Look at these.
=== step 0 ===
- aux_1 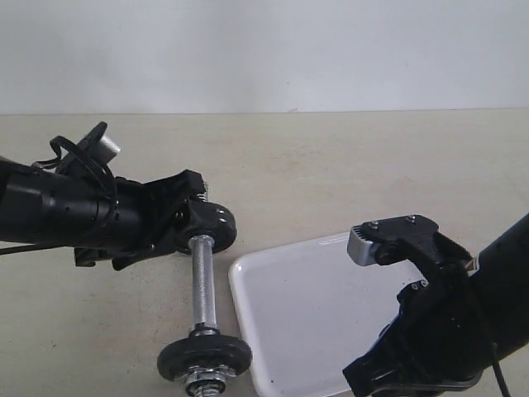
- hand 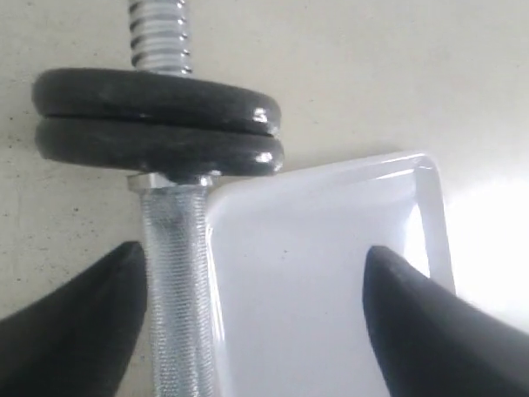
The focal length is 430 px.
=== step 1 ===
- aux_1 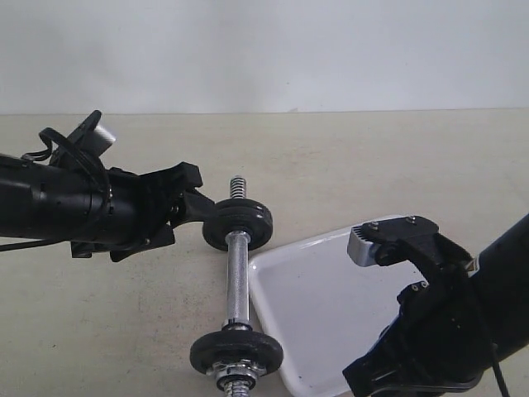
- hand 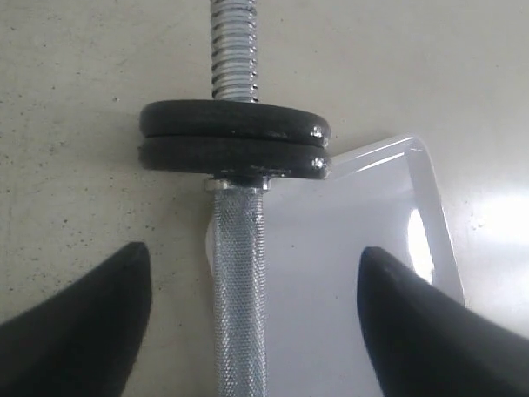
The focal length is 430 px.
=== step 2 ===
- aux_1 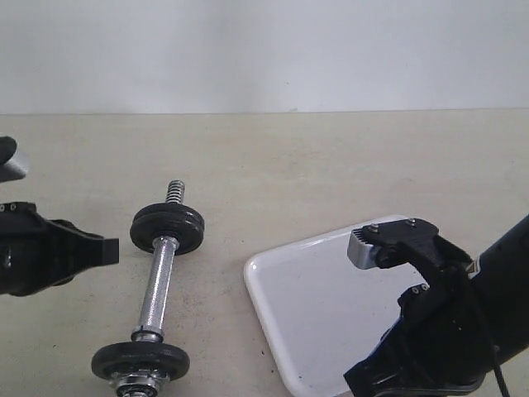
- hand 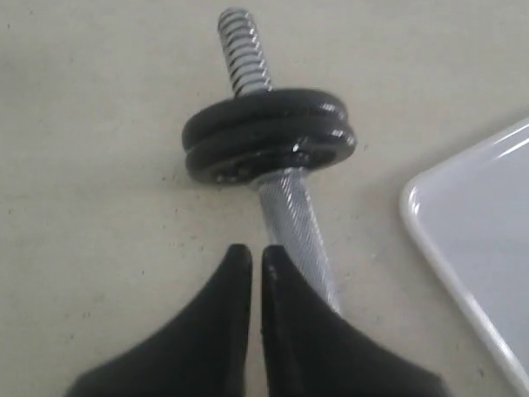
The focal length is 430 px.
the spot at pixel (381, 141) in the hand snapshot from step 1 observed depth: 334 mm.
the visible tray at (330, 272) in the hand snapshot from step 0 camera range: 267 mm.
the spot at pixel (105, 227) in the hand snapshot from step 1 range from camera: 197 mm.
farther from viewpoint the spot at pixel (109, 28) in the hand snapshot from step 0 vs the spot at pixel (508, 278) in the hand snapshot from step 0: The spot at pixel (508, 278) in the hand snapshot from step 0.
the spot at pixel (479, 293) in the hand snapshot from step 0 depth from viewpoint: 375 mm.
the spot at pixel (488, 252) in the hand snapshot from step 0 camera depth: 392 mm.
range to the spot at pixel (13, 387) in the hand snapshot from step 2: 191 mm.
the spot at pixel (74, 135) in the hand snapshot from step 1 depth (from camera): 191 mm.
